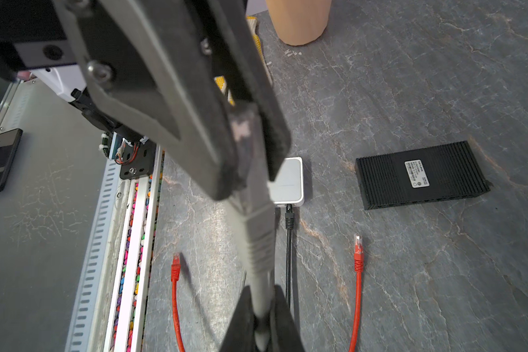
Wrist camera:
**If the only one of the white switch at (290,181) and the plug at (252,226) left unmoved is the one nearest the lens, is the white switch at (290,181) left unmoved?**
no

**Does the white switch at (290,181) fall short of being as close to the camera as the plug at (252,226)?**
yes

**After a left-right mirror of this image, would the black ribbed switch at (422,174) sit in the right or left half?**
left

**A mislabeled point sits on the plug at (252,226) although it was supposed to mark the black ribbed switch at (422,174). Is the mistake an offset to the left or right?**
left

